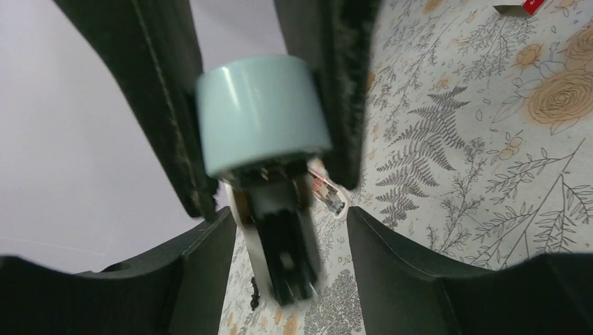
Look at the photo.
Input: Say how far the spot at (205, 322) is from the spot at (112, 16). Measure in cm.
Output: 8.9 centimeters
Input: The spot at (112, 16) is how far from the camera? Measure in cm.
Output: 4.0 centimeters
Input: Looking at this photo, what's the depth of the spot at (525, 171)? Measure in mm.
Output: 196 millimeters
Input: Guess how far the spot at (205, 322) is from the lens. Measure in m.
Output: 0.096 meters
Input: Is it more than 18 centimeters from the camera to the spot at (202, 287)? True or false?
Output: false
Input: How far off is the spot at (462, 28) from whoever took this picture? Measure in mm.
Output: 320 millimeters
